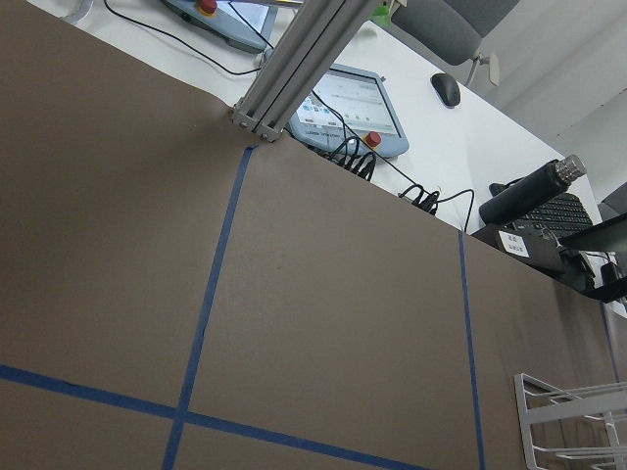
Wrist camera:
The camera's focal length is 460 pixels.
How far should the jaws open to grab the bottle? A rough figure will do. Around 7 cm across.
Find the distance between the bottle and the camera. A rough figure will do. 92 cm, roughly.
